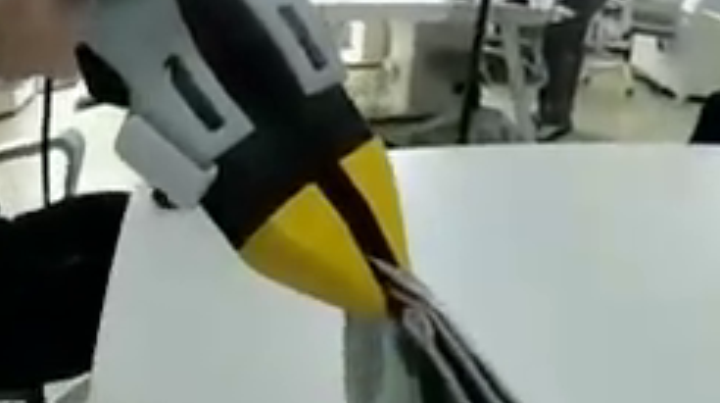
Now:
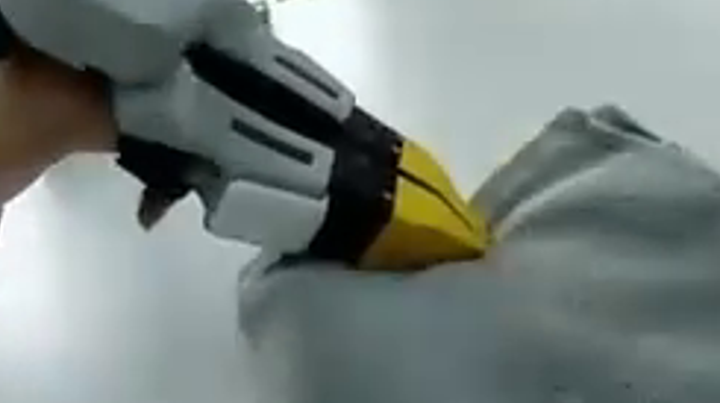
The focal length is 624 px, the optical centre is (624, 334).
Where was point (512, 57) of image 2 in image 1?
[574, 324]
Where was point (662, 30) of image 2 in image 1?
[686, 333]
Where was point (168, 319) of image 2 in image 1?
out of view
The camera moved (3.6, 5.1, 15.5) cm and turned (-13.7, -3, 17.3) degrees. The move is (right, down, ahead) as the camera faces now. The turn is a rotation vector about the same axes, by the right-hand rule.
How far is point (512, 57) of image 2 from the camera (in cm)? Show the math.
Match in image 1: (574, 324)
Lens distortion: too large to triangulate
Depth ~ 36.2 cm
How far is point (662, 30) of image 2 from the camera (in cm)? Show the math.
Match in image 1: (686, 333)
Lens distortion: too large to triangulate
Depth ~ 37.9 cm
